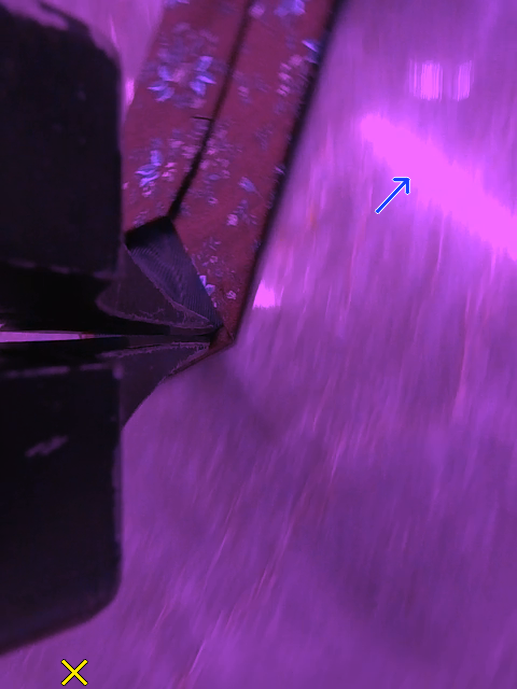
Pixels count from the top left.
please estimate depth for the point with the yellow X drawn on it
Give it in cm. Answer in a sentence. I'd estimate 16.3 cm.
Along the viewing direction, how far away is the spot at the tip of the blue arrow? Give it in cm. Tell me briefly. Close to 12.8 cm.
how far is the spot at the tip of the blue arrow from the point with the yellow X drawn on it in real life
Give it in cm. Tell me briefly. approx 21.6 cm
